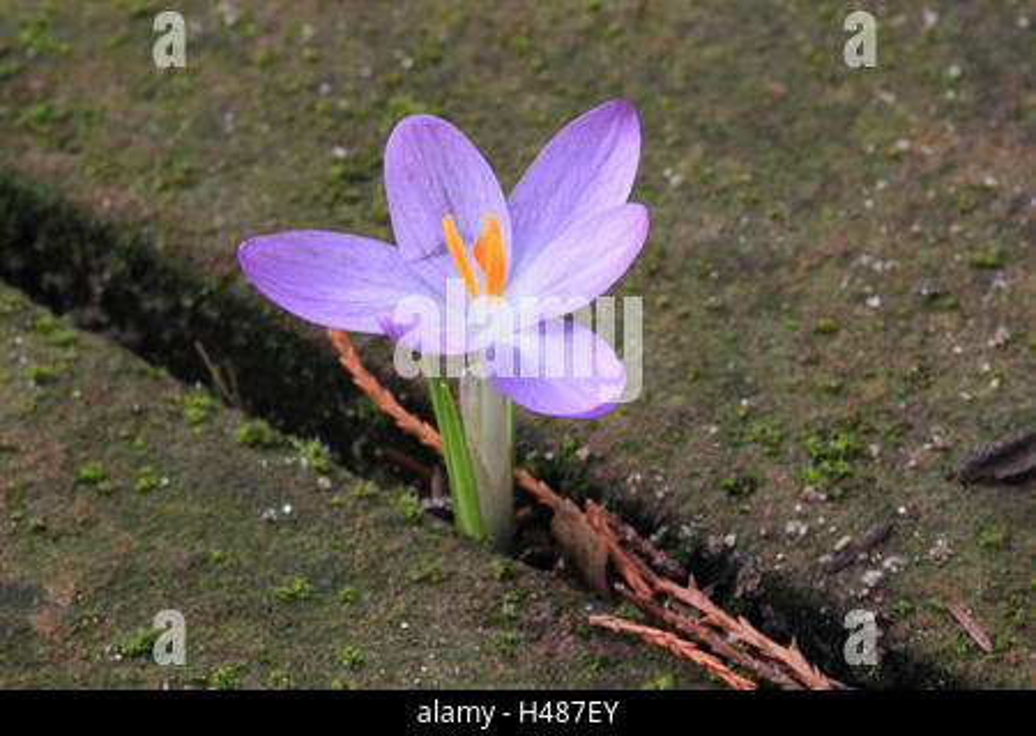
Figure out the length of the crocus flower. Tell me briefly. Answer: around 5.1 centimetres
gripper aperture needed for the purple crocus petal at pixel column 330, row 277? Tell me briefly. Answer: Somewhere near 1.2 centimetres.
